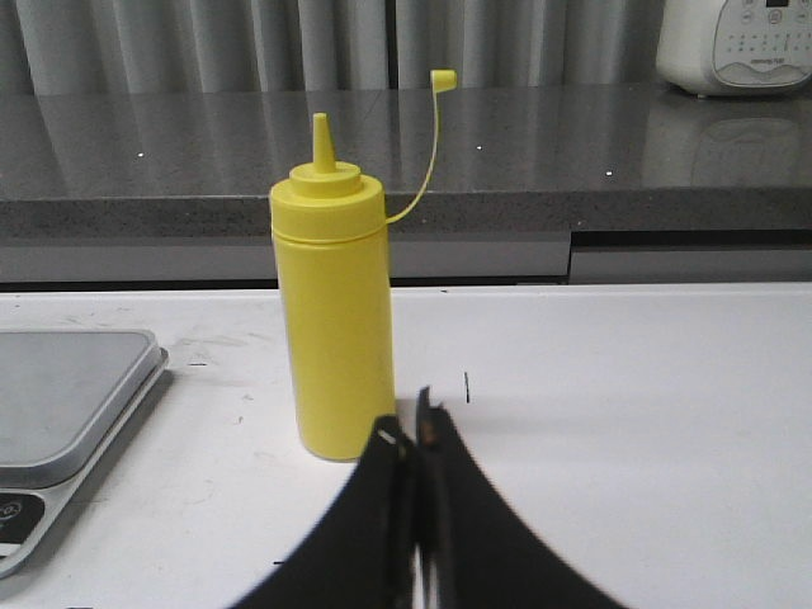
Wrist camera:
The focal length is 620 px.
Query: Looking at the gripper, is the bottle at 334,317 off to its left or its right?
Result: left
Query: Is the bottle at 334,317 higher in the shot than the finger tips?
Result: yes
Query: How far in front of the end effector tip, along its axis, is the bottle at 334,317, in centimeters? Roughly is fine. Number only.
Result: 21
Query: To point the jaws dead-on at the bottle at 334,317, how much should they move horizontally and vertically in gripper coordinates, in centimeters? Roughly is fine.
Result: 4 to the left, 6 down
